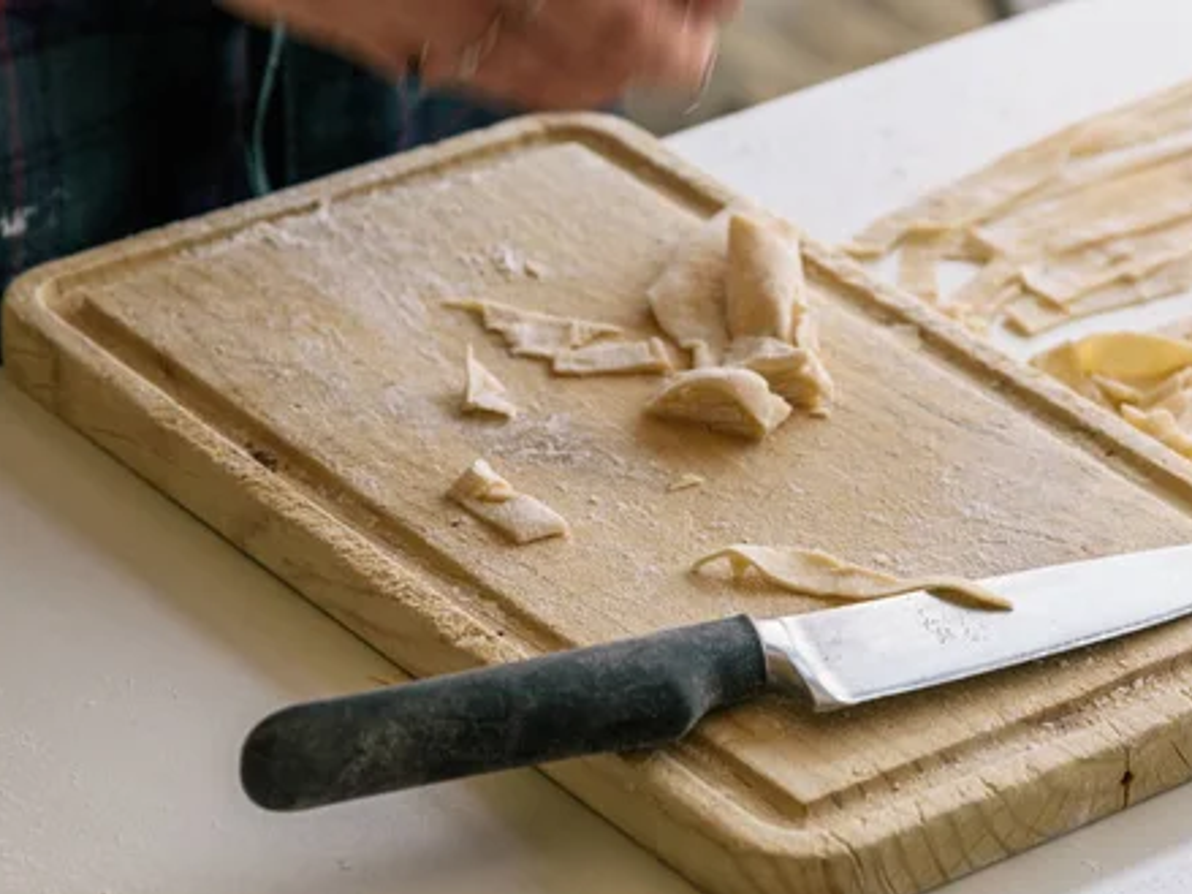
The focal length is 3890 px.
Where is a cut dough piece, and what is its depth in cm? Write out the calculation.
Location: (845, 577)
Opposite edges: (696, 561), (1011, 604)
Size in pixels = sqrt((1011 - 696)^2 + (604 - 561)^2) = 318 px
Physical size ≈ 7.9 cm
Depth = focal length * physical size / size in pixels = 3890 * 7.9 / 318 = 96.6 cm
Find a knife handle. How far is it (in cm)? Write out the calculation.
Location: (500, 716)
Opposite edges: (240, 770), (761, 661)
Size in pixels = sqrt((761 - 240)^2 + (770 - 661)^2) = 532 px
Physical size ≈ 12.1 cm
Depth = focal length * physical size / size in pixels = 3890 * 12.1 / 532 = 88.5 cm
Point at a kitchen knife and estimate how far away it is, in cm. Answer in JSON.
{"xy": [723, 672], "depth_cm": 91.3}
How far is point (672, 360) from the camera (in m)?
1.061
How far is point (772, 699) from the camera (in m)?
0.929
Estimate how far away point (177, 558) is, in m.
1.004
